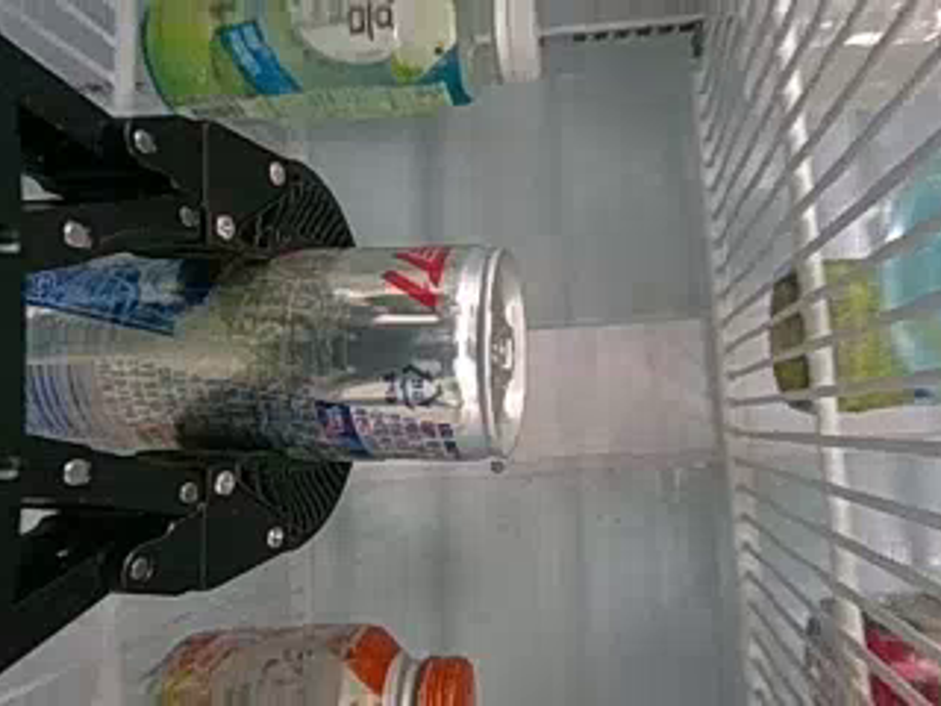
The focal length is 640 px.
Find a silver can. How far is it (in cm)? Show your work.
Pixel: (321, 354)
Endpoints: (276, 260), (276, 448)
Size in pixels = 448 - 260 = 188 px
Physical size ≈ 4.3 cm
Distance = focal length × physical size / size in pixels = 640 × 4.3 / 188 = 14.6 cm
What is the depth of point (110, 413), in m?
0.147
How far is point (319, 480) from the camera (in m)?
0.153
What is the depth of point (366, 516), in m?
0.424
